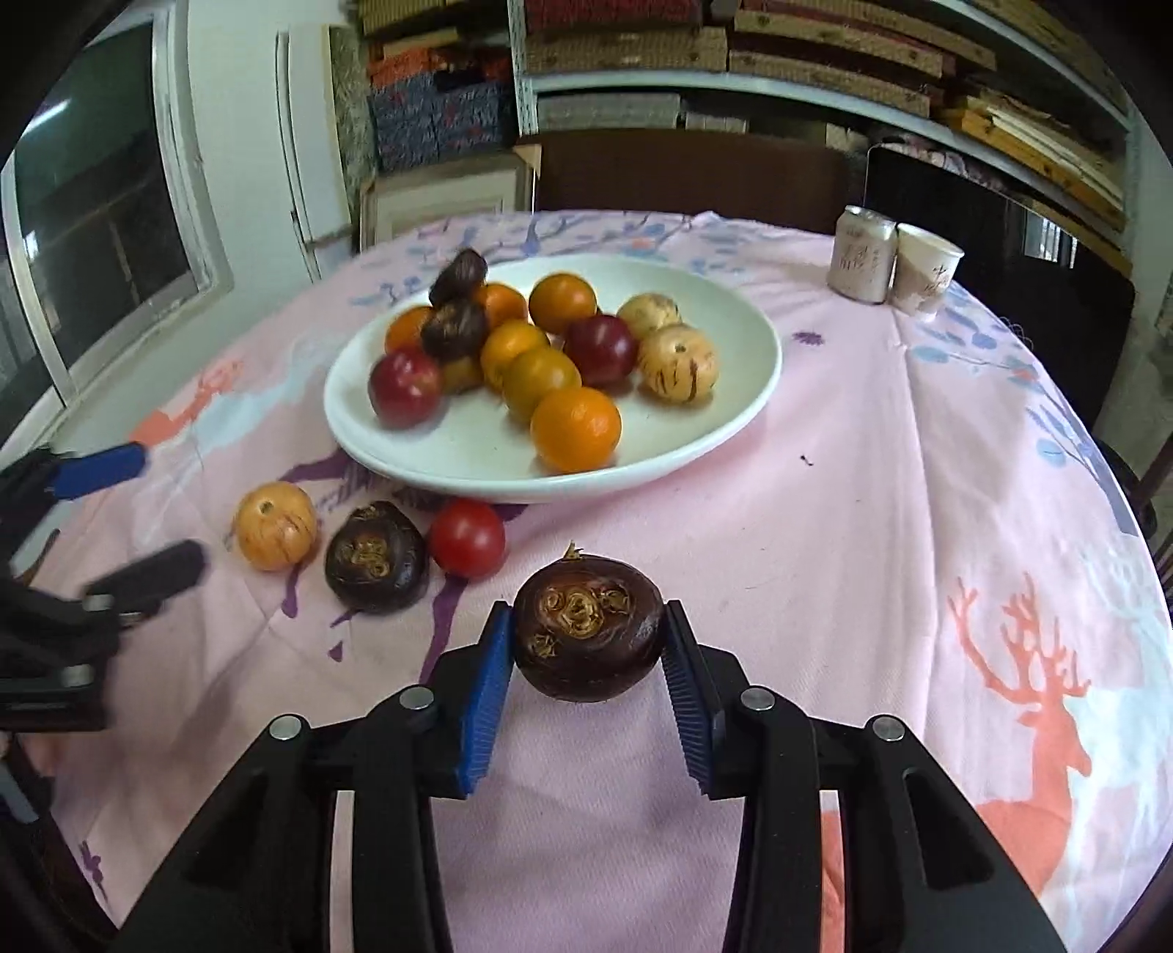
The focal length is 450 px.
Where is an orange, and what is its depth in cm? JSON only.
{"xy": [576, 425], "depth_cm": 17.4}
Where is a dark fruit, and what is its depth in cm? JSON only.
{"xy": [584, 613], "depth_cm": 11.1}
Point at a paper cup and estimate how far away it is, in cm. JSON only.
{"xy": [926, 259], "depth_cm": 28.5}
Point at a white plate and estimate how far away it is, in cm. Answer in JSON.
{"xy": [478, 454], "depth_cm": 20.7}
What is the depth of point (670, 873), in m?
0.09
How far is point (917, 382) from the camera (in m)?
0.25
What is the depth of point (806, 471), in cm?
19.9
